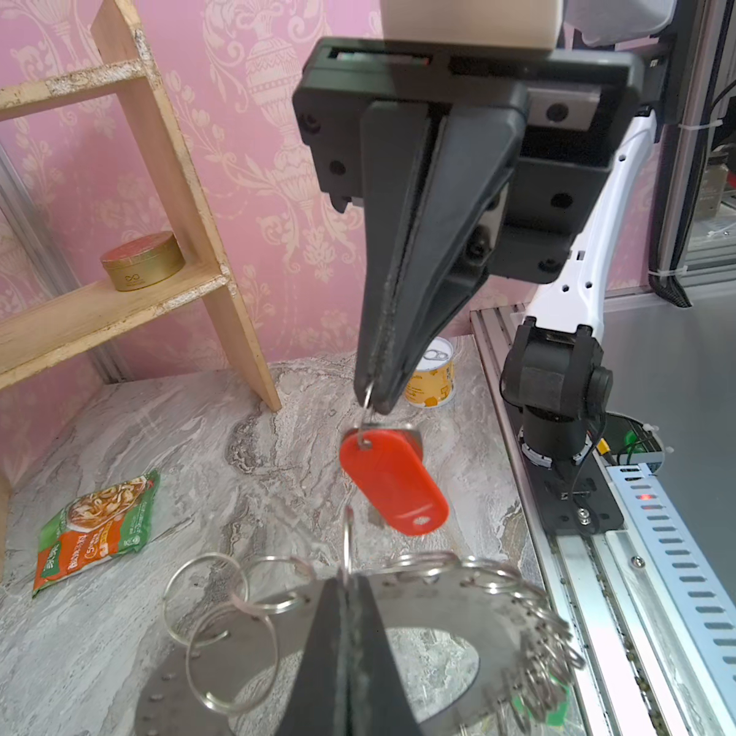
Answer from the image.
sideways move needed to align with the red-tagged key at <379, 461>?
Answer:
Right by 1.0 centimeters.
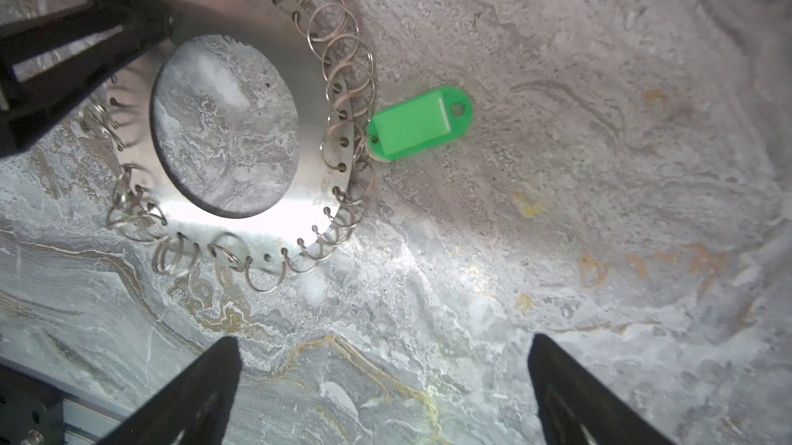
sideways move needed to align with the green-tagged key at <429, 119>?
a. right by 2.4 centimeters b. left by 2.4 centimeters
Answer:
a
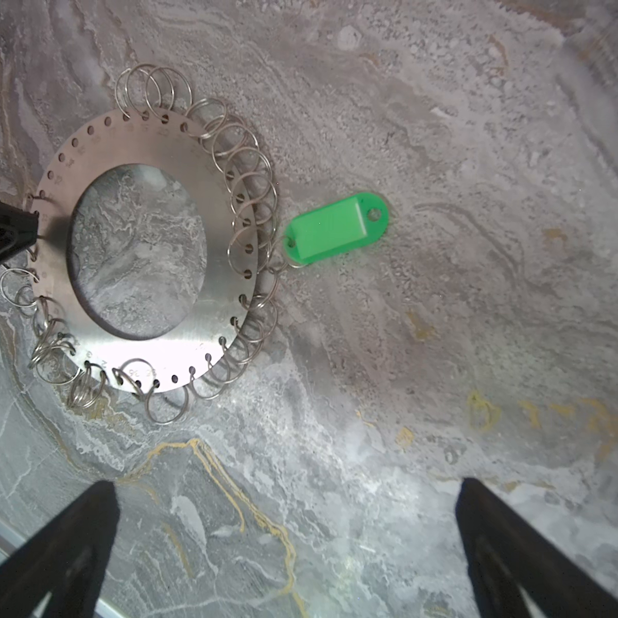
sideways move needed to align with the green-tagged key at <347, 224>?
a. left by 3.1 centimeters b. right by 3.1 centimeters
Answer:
b
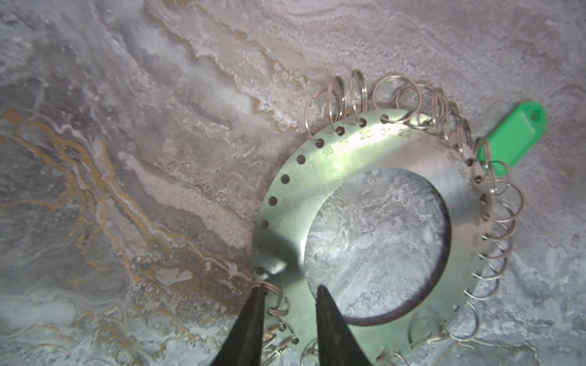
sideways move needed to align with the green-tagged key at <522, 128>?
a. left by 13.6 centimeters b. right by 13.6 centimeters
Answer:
b
